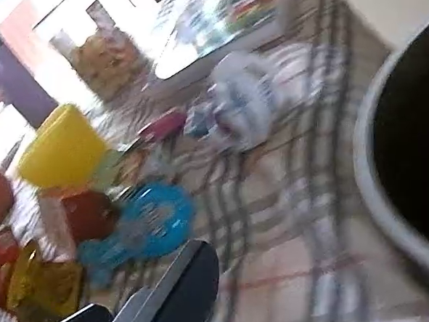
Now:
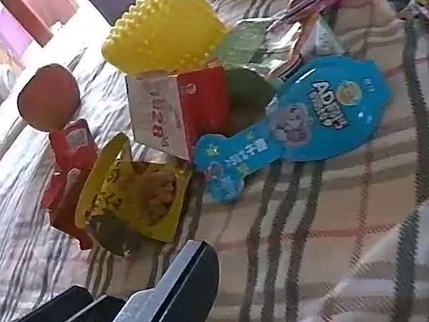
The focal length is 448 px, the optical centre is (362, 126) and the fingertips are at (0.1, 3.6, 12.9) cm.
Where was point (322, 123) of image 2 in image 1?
[152, 232]
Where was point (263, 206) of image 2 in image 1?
[122, 291]
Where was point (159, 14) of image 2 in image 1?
[53, 142]
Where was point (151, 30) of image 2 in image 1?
[49, 155]
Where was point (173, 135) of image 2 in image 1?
[66, 240]
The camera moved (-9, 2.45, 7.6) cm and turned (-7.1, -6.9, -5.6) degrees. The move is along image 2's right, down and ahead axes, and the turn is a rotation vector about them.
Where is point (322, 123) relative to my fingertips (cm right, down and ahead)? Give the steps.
Same point in image 1: (152, 232)
Lens distortion: too large to triangulate
Depth ≈ 20.6 cm
Right of the camera = (x - centre x) * depth / focal length = (322 - 362) * 20.6 / 448 = -1.8 cm
Down from the camera = (y - centre y) * depth / focal length = (123 - 126) * 20.6 / 448 = -0.1 cm
From the fingertips = (right, down, depth) - fingertips = (-1.8, -0.1, 20.6) - (0.1, 3.6, 12.9) = (-1.9, -3.7, 7.7) cm
Between the fingers? no
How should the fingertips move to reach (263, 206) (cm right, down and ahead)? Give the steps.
Same point in image 1: (122, 291)
Lens distortion: too large to triangulate
Depth ≈ 20.8 cm
Right of the camera = (x - centre x) * depth / focal length = (263 - 362) * 20.8 / 448 = -4.6 cm
Down from the camera = (y - centre y) * depth / focal length = (206 - 126) * 20.8 / 448 = 3.7 cm
From the fingertips = (right, down, depth) - fingertips = (-4.6, 3.7, 20.8) - (0.1, 3.6, 12.9) = (-4.7, 0.1, 7.9) cm
Between the fingers? no
